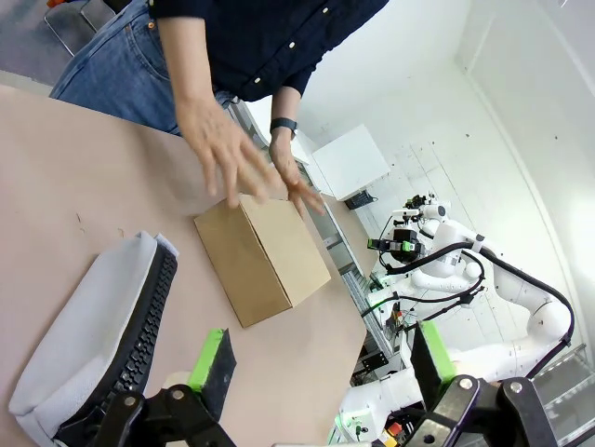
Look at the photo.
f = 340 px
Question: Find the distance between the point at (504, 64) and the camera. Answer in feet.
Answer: 7.1 feet

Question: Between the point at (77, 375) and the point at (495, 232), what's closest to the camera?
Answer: The point at (77, 375)

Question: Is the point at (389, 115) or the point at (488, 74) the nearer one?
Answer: The point at (488, 74)

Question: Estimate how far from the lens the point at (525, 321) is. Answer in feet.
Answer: 9.8 feet

